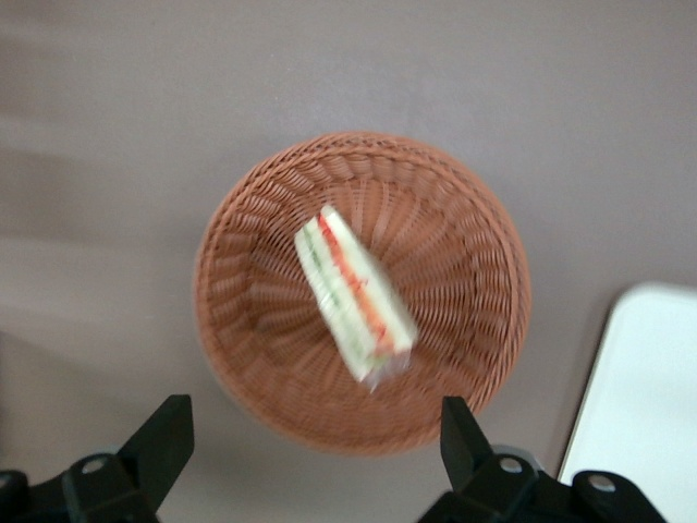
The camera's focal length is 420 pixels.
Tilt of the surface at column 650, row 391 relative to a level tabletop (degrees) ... 0
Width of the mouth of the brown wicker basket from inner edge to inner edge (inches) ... 10.7
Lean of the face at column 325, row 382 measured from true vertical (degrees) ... 80
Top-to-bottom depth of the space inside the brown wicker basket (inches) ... 1.9
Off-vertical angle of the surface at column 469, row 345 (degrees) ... 35
